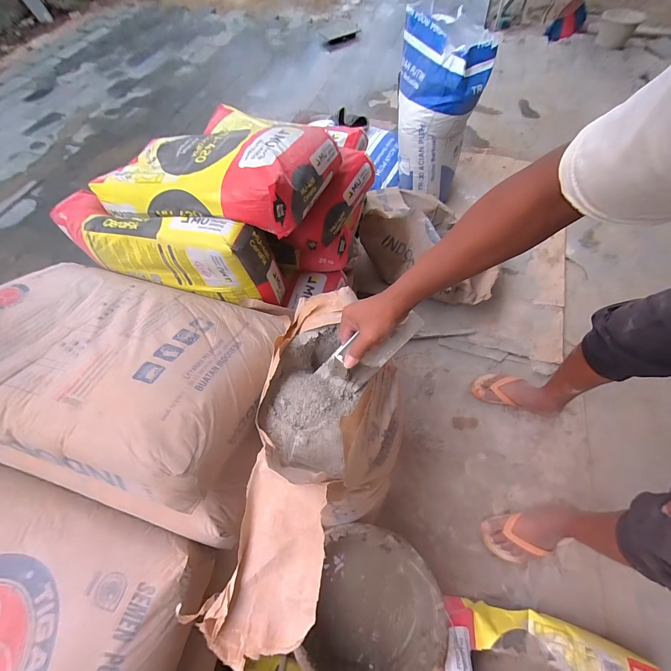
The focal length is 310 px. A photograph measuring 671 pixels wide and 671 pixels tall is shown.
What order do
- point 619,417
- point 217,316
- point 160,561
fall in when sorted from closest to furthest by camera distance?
point 160,561
point 217,316
point 619,417

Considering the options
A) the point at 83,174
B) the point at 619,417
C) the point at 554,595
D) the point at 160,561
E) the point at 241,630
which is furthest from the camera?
the point at 83,174

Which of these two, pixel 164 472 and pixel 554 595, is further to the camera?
pixel 554 595

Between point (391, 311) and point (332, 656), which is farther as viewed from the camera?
point (332, 656)

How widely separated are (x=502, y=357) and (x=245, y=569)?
0.937 m

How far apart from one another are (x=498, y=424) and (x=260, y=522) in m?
0.800

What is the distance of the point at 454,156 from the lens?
1.286m

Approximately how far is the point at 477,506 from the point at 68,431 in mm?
903

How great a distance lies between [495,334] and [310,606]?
944 millimetres

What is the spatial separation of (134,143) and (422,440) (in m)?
2.063

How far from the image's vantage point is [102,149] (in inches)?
68.08

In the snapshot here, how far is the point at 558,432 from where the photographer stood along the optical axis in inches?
35.88

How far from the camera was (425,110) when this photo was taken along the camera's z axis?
1055 mm

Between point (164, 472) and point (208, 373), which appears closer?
point (164, 472)

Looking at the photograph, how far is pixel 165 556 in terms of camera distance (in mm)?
475

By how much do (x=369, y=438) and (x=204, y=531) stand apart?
29.4cm

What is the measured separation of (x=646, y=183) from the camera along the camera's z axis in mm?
221

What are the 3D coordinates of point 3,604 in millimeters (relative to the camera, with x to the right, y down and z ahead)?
(-458, 371, 433)

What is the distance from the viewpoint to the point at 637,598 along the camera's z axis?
71.7 cm

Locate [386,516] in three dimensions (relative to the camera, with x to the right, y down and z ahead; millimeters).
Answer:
(133, 476, 827)

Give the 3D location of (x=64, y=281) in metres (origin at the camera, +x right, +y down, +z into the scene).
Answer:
(-0.525, -0.105, 0.609)

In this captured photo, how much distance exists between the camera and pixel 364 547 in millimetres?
710

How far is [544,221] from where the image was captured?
1.096 feet
